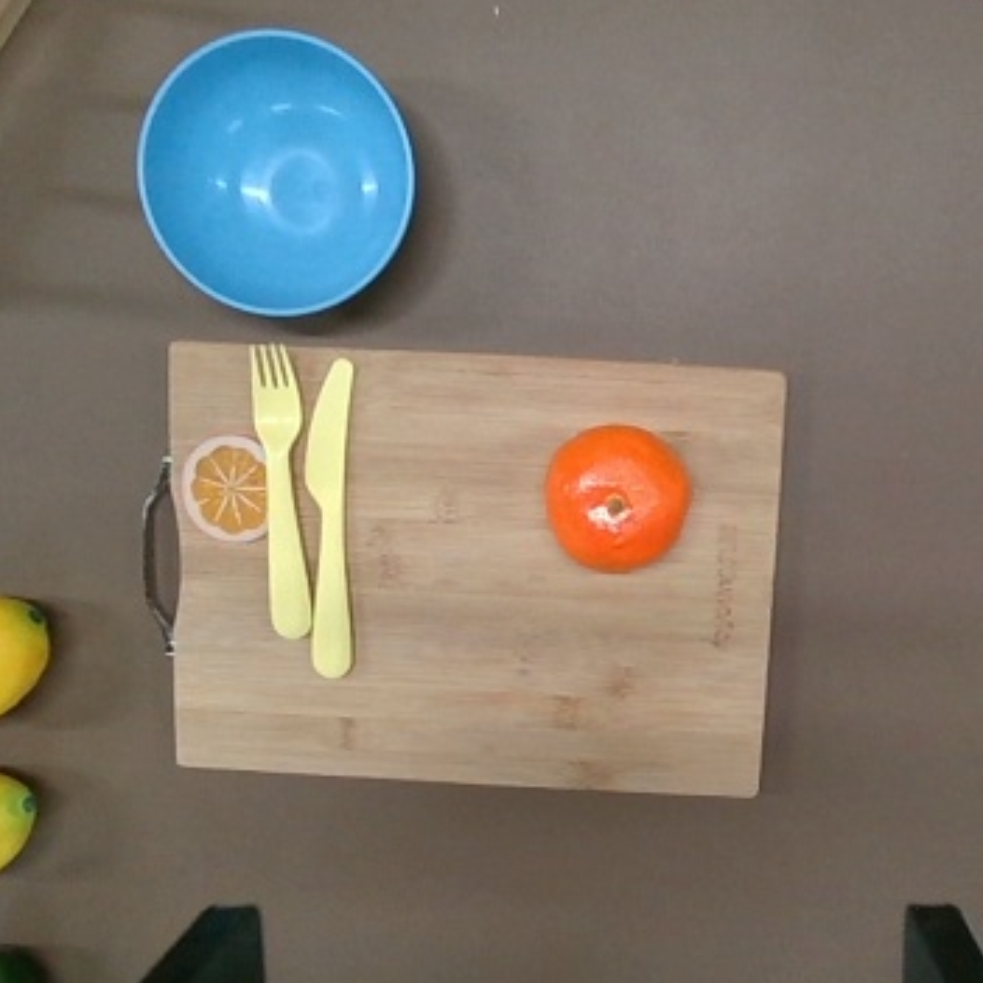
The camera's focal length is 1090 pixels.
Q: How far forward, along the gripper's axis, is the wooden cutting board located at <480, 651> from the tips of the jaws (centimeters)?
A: The wooden cutting board located at <480, 651>: 43.4 cm.
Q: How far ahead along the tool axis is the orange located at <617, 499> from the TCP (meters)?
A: Something like 0.374 m.
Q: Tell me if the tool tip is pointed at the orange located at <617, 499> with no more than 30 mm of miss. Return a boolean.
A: false
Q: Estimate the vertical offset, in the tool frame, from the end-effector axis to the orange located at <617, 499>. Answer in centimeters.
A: The gripper's vertical error to the orange located at <617, 499>, expressed in its own frame, is 3.9 cm up.
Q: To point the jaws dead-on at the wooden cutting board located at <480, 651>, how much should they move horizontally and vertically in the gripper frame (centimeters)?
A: To center the wooden cutting board located at <480, 651> on the tool axis, the gripper moves 8.8 cm to the left and 4.9 cm down.
